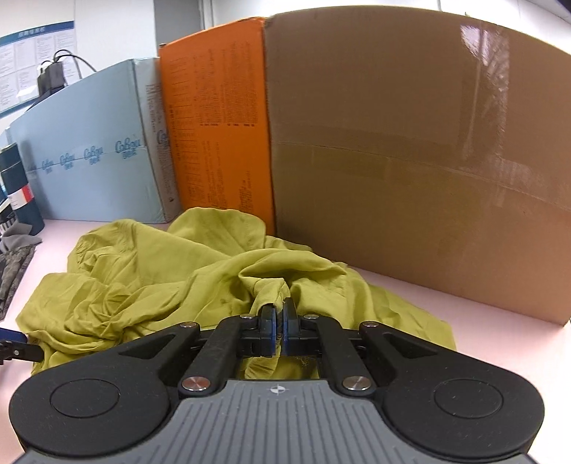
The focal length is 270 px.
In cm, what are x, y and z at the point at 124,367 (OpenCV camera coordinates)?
(-4.1, 3.5, 5.5)

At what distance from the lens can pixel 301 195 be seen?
0.301 m

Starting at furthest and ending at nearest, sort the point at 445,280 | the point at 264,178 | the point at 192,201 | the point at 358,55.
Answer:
the point at 192,201 > the point at 264,178 > the point at 445,280 > the point at 358,55

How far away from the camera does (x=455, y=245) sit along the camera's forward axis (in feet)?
0.764

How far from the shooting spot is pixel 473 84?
0.155 metres

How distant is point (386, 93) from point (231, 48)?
0.177 m

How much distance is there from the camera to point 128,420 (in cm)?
3.8

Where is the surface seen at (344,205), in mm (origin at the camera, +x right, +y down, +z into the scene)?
(61, -27, 278)

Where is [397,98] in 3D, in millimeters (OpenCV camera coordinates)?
(95, -112, 196)

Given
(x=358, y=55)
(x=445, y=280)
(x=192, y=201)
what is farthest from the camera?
(x=192, y=201)

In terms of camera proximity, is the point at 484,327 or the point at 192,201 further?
the point at 192,201

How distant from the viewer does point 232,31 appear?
239 mm

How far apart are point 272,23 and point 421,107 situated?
0.161m

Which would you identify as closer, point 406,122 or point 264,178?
point 406,122

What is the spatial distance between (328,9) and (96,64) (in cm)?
299.8

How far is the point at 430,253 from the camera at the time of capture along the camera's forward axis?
0.252 metres

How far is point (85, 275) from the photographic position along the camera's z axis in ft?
0.823

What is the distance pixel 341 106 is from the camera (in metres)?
0.227

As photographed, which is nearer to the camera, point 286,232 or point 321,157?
point 321,157

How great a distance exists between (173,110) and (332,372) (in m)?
0.392

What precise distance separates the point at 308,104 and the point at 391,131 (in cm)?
8.3

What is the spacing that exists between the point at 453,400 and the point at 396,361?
0.021 m

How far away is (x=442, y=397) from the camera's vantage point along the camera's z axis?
0.149ft
